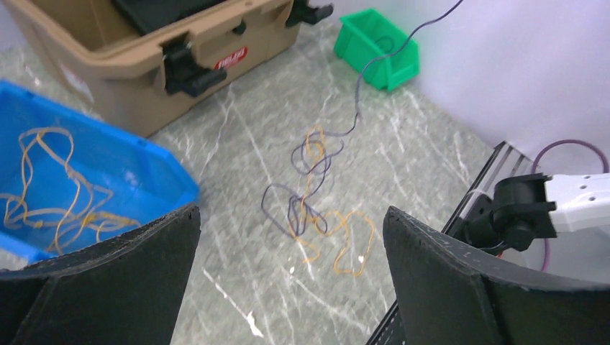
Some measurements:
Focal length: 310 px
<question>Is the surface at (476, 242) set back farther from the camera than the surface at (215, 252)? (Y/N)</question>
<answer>Y</answer>
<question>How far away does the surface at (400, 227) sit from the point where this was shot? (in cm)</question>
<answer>12 cm</answer>
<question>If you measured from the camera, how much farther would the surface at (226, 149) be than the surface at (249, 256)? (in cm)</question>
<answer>8 cm</answer>
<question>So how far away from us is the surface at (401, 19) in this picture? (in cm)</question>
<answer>69 cm</answer>
